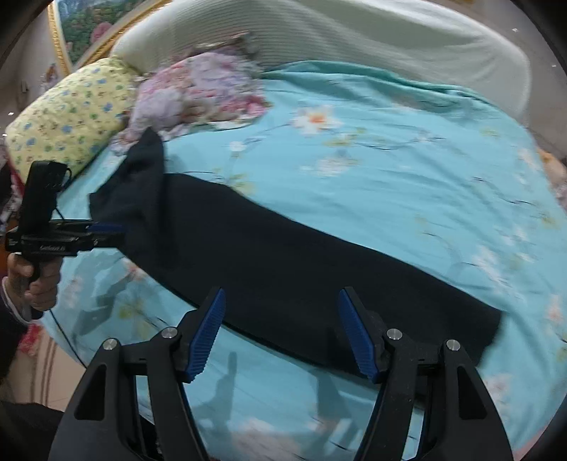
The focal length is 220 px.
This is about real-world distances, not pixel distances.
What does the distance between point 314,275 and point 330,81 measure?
0.440m

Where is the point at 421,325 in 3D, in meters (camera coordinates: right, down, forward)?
(0.120, 0.078, 0.147)

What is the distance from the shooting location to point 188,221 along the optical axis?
10.95 inches

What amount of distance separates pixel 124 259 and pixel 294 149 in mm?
330

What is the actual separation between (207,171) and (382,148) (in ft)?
0.974

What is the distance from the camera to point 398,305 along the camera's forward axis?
165mm

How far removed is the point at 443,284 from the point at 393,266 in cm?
5.6

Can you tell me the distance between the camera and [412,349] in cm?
6.2

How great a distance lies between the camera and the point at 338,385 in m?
0.145

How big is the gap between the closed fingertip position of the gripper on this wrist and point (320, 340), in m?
0.078

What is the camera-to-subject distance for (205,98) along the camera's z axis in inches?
16.45

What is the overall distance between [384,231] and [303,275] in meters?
0.103

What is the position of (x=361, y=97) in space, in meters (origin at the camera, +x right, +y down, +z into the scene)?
(0.179, -0.307, 0.397)

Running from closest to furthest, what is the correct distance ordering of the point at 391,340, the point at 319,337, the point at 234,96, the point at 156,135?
the point at 391,340, the point at 319,337, the point at 156,135, the point at 234,96

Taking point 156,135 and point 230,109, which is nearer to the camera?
point 156,135

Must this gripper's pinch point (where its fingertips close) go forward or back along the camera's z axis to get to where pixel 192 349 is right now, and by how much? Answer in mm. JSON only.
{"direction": "back", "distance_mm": 63}

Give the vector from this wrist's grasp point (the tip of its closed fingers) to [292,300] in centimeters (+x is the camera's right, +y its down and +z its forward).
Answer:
(0.9, 2.7, 7.2)

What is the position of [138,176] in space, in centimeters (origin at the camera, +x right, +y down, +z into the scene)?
(-28.3, -11.3, 35.1)

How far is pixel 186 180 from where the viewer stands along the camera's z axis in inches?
12.13

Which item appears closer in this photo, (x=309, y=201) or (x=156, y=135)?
(x=309, y=201)

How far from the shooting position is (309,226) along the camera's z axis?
0.827ft

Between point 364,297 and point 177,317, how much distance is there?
19.6 cm

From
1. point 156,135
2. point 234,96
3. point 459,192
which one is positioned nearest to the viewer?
point 459,192

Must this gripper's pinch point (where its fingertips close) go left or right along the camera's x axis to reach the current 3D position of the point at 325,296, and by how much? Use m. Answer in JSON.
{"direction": "right", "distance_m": 0.039}

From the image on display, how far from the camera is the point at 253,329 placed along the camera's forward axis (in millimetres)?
192

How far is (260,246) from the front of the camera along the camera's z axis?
0.243 m
